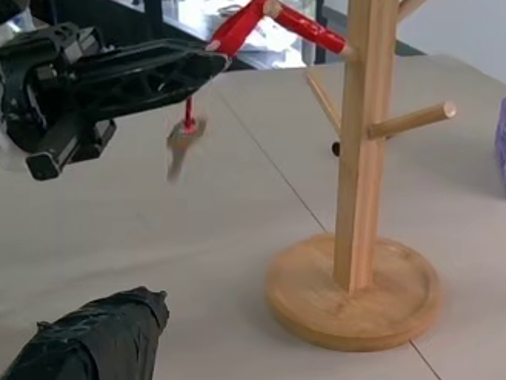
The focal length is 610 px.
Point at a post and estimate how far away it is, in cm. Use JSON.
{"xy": [357, 159], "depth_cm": 35.2}
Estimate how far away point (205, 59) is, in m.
0.29
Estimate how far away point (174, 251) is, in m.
0.47
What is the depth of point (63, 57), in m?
0.29
